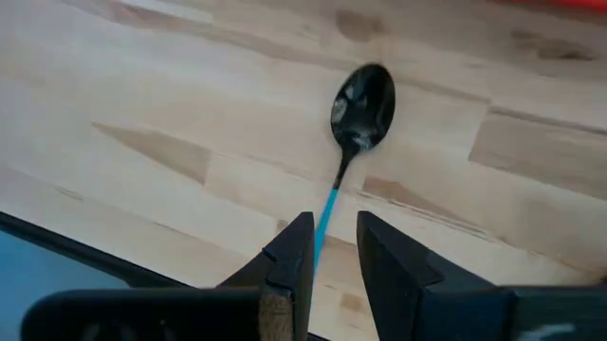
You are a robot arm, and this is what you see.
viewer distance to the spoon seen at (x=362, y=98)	20.9 cm
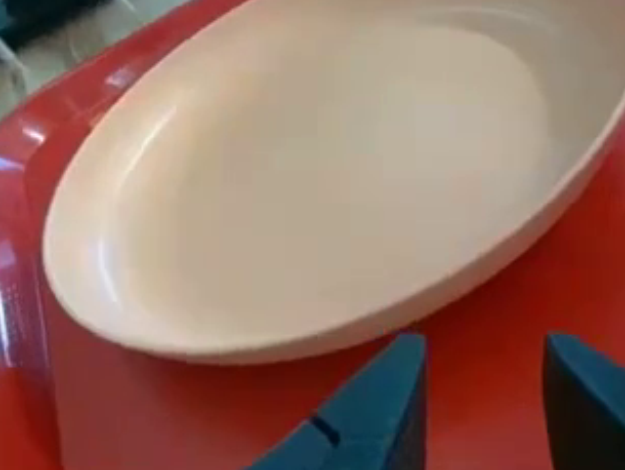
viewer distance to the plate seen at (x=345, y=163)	28.8 cm
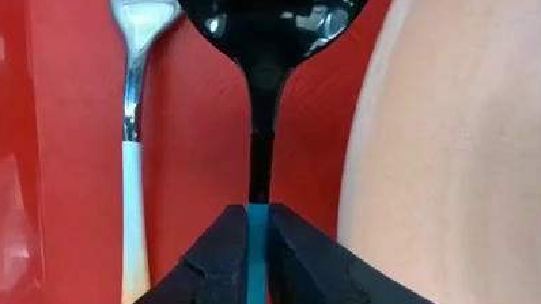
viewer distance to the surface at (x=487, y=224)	11.1 cm
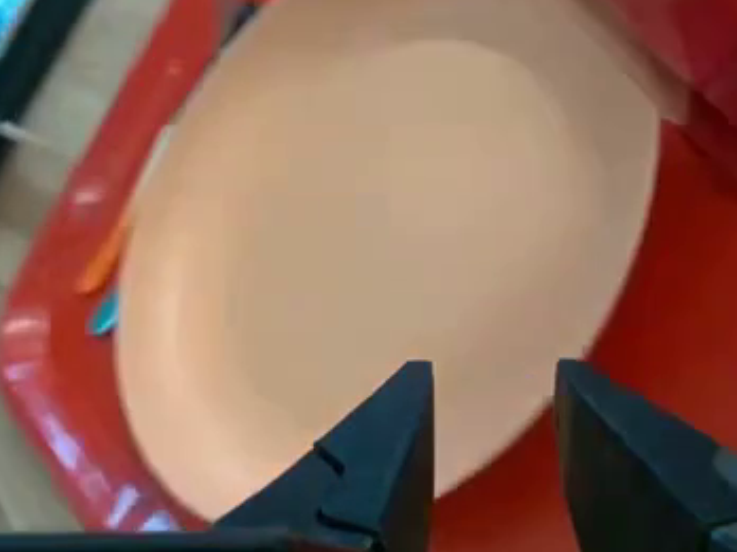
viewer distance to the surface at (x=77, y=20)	61.1 cm
